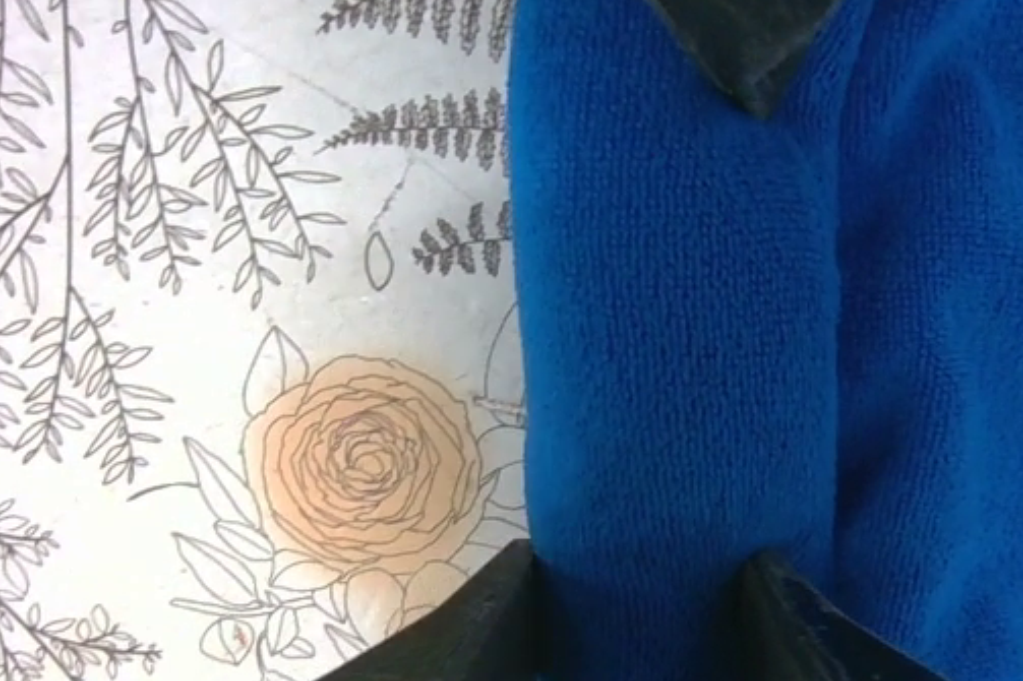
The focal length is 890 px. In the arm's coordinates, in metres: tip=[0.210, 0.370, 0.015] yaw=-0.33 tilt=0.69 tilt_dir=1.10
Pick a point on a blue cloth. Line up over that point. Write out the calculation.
Blue cloth: at (1019, 332)
Going straight down, the gripper lands at: (637, 558)
Error right in the image: about 0.064 m
Error up in the image: about 0.038 m
Image right, in the arm's axes = (cos(yaw), sin(yaw)) = (cos(-0.33), sin(-0.33)) = (0.946, -0.324)
Image up, in the arm's axes = (-sin(yaw), cos(yaw)) = (0.324, 0.946)
Move = error right * image right + error up * image up = 0.064 * (0.946, -0.324) + 0.038 * (0.324, 0.946) = (0.073, 0.015) m
Goal = tip + move = (0.210, 0.370) + (0.073, 0.015) = (0.283, 0.385) m
Length of the move = sqrt(0.073^2 + 0.015^2) = 0.075 m
Lined up before the move (within 0.02 m)? 0.075 >= 0.02, so no
